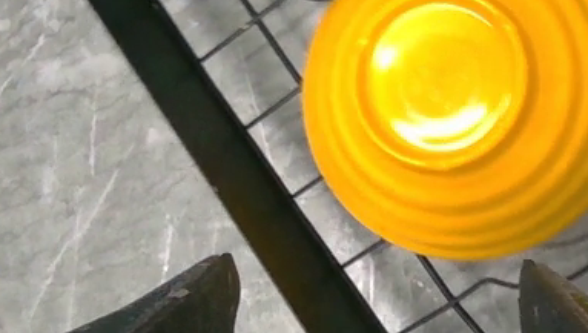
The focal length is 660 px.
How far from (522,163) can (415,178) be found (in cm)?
3.5

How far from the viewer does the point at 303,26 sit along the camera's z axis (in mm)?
284

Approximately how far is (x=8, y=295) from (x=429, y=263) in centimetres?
23.7

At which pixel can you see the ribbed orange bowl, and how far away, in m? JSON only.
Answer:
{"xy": [470, 88], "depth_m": 0.196}

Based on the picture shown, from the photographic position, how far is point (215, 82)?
302 millimetres

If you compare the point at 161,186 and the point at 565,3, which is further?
the point at 161,186

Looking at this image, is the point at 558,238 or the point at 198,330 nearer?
the point at 198,330

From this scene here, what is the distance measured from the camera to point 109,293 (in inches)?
13.77

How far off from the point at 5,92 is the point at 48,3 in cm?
5.3

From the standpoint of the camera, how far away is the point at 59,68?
0.359 metres

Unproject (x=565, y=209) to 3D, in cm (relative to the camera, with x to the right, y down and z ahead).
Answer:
(9.3, 1.5, 21.5)

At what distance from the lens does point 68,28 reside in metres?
0.356

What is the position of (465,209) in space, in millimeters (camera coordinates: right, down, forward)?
(57, 14, 214)

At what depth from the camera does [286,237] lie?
25.6 centimetres

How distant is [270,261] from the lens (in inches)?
9.28

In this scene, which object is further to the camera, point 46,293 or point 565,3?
point 46,293

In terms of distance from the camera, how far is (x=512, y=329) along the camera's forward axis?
10.12 inches

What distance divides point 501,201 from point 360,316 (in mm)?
80
